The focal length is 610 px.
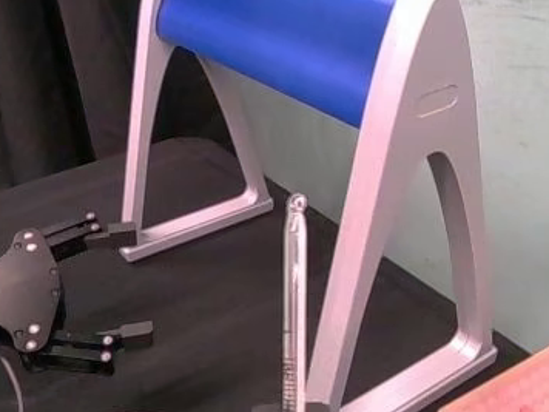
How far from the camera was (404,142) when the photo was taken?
292mm

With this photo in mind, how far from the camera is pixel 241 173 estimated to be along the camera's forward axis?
2.341 feet

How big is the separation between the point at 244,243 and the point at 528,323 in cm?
43.4

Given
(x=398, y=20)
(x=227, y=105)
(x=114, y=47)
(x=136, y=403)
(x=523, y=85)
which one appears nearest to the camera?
(x=398, y=20)

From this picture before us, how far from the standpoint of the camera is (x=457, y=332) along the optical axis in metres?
0.44

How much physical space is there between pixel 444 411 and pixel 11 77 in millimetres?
874

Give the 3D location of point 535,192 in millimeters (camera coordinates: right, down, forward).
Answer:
(306, -16, 720)

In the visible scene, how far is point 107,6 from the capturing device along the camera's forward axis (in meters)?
0.89

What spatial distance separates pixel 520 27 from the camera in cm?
66.5

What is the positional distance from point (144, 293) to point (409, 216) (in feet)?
1.73

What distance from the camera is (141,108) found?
1.689ft

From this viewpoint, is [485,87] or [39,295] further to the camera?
[485,87]

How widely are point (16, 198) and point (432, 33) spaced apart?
569 millimetres

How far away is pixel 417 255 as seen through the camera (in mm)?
961

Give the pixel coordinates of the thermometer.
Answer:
[292,349]

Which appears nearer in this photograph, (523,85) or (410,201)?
(523,85)

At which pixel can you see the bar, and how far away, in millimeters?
(279, 33), 357 millimeters

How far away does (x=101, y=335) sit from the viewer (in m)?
0.35

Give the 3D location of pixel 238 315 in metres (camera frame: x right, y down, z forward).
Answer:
(-0.030, 0.090, 0.502)
